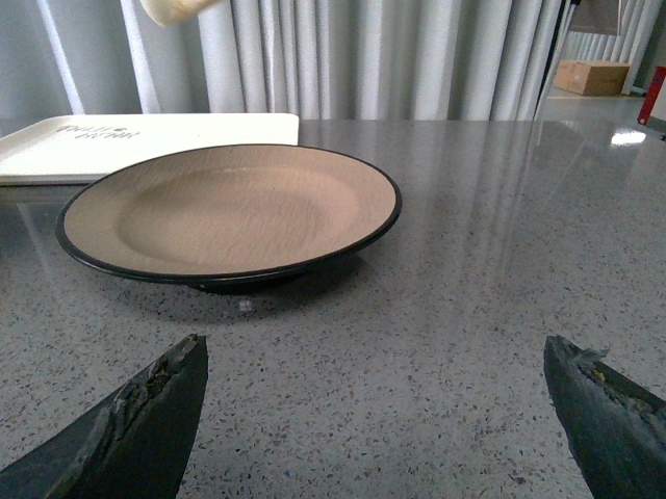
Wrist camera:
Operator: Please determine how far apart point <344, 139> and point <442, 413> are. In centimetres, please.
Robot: 46.2
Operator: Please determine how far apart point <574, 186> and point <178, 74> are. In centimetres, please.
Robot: 60.4
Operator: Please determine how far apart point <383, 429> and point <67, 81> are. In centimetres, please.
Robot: 73.8
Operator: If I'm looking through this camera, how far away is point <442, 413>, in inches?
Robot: 7.5
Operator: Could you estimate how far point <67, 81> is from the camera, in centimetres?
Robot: 65.2
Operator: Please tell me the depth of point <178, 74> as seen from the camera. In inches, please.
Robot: 26.4
